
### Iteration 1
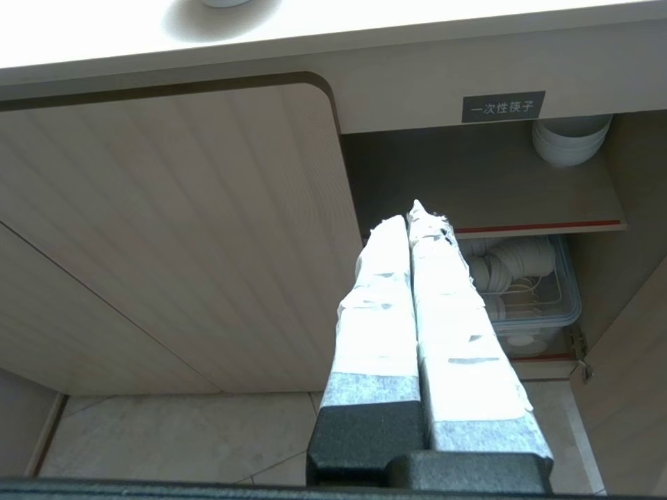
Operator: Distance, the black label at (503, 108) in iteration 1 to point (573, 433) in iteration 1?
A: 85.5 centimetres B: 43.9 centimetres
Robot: A

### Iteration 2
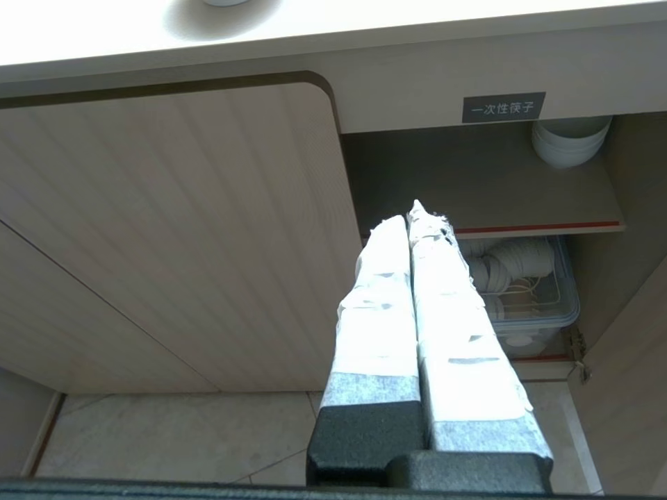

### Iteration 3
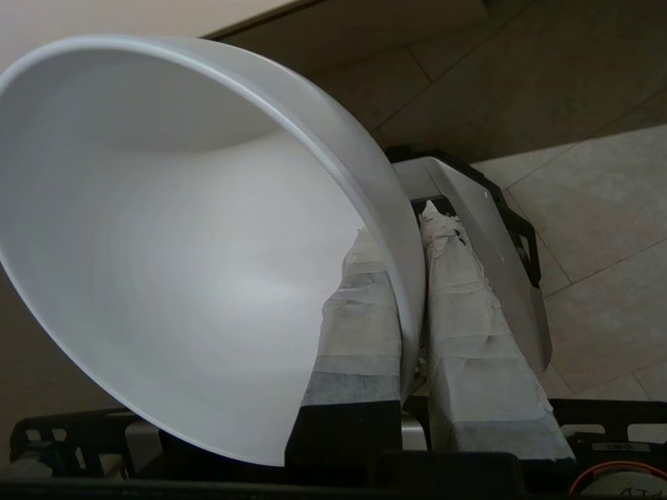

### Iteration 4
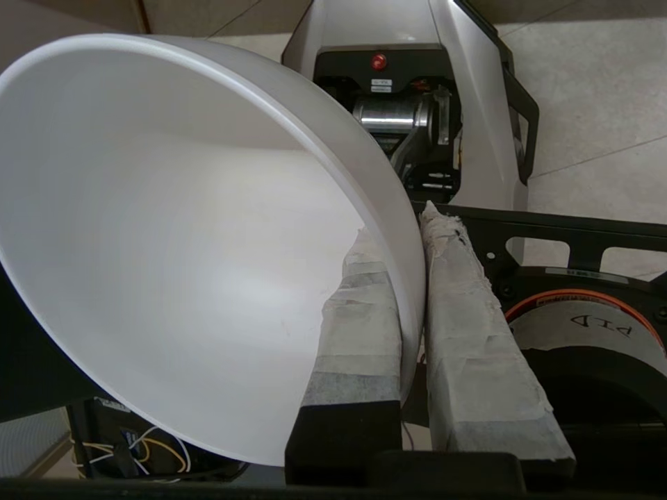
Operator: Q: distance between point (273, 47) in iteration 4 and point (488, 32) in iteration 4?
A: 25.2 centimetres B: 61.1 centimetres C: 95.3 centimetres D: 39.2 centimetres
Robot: B

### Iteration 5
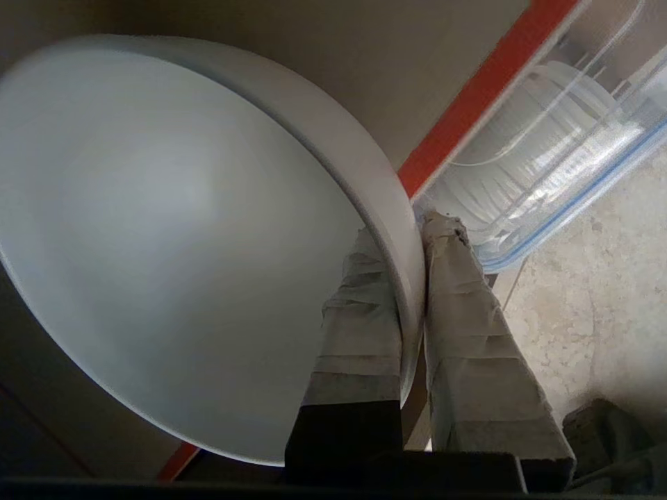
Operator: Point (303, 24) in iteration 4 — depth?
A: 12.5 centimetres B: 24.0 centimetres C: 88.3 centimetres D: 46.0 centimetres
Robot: C
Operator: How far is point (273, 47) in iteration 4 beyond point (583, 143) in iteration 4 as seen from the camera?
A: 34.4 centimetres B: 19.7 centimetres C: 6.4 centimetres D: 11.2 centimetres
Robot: B
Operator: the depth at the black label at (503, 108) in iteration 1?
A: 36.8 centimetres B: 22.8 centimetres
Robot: A
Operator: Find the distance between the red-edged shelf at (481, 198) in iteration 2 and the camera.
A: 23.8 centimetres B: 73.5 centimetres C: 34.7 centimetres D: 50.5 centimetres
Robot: B
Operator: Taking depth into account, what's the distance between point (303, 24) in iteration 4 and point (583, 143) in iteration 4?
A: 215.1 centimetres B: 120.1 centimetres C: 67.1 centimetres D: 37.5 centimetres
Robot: C
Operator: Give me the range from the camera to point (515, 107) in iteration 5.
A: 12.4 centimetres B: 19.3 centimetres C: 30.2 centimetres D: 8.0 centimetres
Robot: C
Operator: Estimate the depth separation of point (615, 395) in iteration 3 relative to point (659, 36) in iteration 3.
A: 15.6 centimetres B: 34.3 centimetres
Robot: B
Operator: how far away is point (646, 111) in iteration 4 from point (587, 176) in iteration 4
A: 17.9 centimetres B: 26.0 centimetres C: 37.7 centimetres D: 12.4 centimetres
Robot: A
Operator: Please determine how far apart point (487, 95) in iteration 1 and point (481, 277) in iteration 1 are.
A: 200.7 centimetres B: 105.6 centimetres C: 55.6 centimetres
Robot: C
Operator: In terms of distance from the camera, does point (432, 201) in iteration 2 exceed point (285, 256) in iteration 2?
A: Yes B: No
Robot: A
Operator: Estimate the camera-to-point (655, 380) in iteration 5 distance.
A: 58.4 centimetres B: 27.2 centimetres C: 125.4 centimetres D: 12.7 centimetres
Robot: A
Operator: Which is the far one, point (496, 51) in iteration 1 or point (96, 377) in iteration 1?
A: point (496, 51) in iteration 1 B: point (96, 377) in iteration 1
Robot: B
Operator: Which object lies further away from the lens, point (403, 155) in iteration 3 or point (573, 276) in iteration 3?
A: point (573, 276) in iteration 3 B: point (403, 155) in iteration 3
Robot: A
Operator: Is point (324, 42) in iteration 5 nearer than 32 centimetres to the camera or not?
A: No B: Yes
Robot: B
